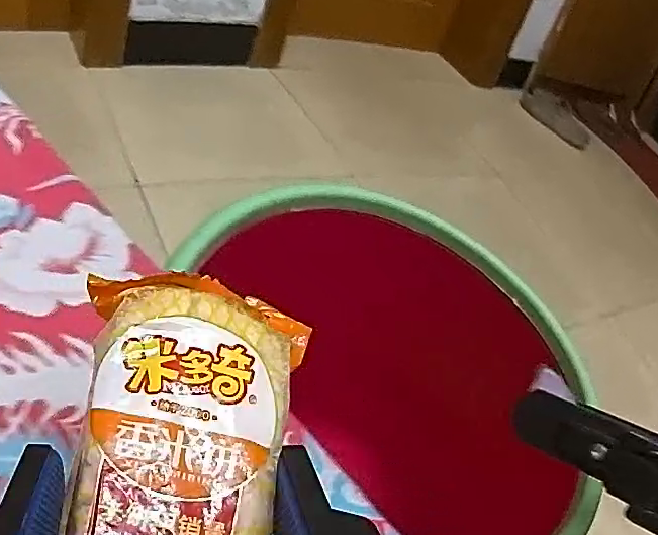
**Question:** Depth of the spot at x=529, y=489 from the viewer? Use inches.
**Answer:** ~13.2 in

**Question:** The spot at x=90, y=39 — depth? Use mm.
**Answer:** ~1360 mm

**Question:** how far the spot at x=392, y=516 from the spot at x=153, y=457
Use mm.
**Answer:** ~421 mm

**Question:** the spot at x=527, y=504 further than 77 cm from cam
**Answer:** no

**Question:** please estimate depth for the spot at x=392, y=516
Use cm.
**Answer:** ~47.9 cm

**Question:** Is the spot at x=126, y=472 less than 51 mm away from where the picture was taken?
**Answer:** no

